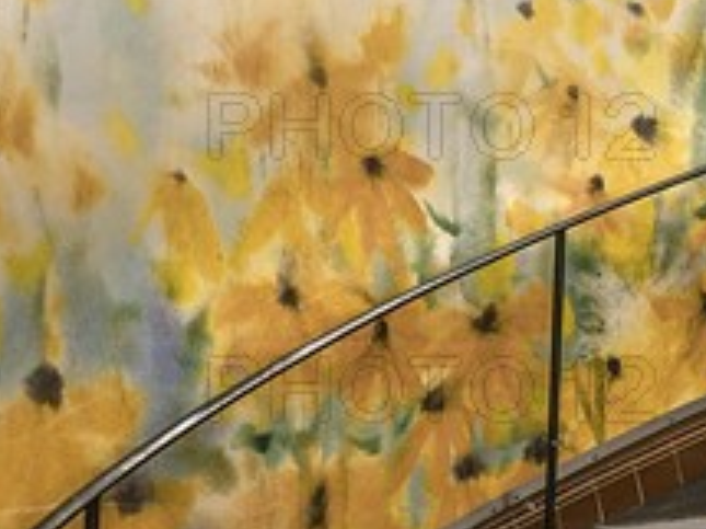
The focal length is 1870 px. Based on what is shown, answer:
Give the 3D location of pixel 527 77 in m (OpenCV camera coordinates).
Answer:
(0.41, -0.45, 4.44)

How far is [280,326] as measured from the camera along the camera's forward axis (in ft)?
13.3

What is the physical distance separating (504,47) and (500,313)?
0.63 metres

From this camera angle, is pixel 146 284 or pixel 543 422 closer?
pixel 146 284

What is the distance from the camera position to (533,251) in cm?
441

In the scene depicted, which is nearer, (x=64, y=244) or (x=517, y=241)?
(x=64, y=244)

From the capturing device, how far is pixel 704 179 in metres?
4.67

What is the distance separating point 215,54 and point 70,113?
14.8 inches

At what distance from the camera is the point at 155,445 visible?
357cm

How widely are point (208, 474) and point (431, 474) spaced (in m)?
0.68

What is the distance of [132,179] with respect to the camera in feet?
12.4

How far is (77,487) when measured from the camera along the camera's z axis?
3.70 meters

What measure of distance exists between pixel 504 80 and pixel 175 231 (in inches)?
38.4

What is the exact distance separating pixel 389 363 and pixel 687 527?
0.82 meters

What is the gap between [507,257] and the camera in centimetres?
433

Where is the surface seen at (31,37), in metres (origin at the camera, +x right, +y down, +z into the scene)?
(-0.60, -0.43, 3.60)

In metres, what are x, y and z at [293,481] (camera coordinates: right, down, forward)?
(-0.13, 0.47, 4.08)

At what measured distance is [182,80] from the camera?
384cm

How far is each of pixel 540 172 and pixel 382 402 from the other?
27.5 inches

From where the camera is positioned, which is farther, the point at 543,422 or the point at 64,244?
the point at 543,422

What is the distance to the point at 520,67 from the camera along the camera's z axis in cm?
442
